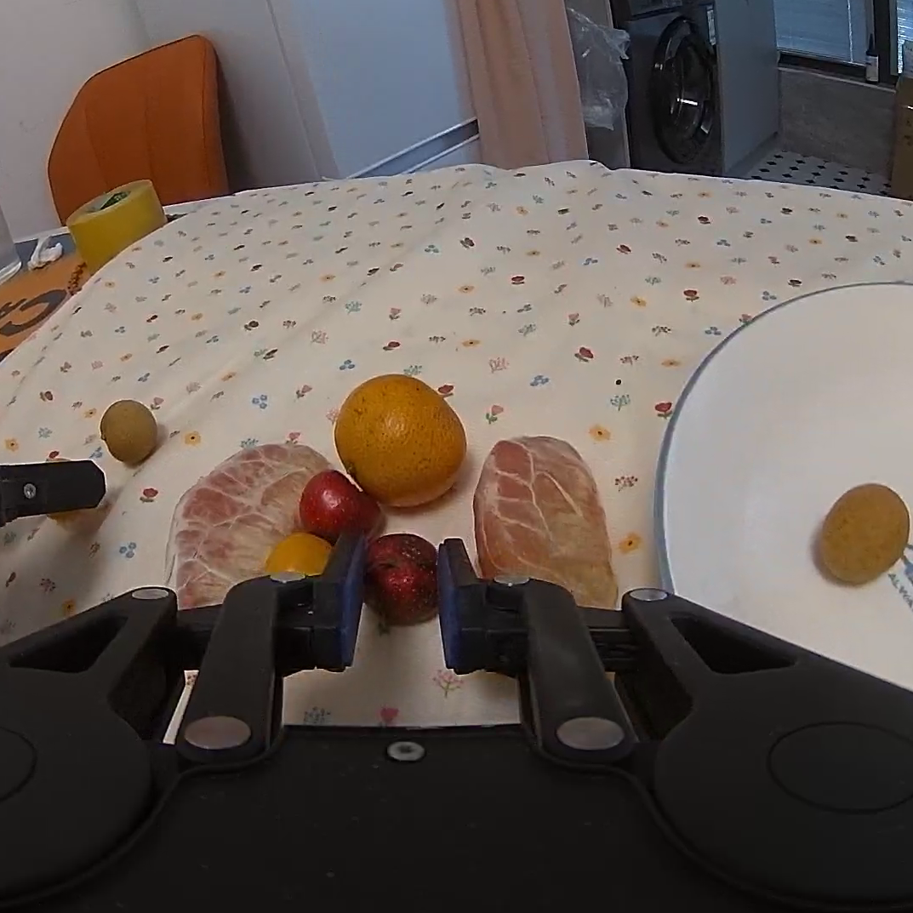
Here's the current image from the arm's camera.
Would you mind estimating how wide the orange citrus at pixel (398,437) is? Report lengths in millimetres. 43 mm
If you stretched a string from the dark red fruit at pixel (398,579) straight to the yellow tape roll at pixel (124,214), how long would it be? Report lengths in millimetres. 408 mm
